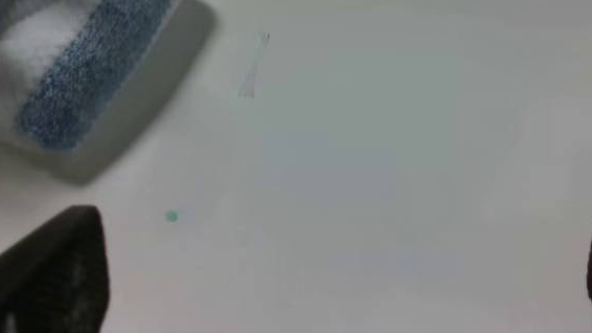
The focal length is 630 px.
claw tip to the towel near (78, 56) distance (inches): 12.7
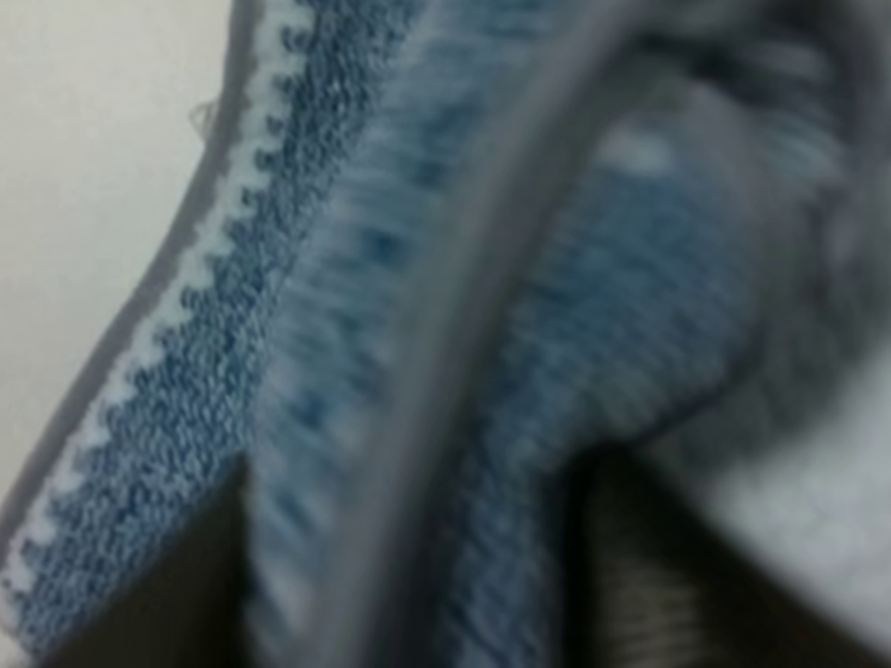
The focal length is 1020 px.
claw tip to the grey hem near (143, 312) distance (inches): 3.3
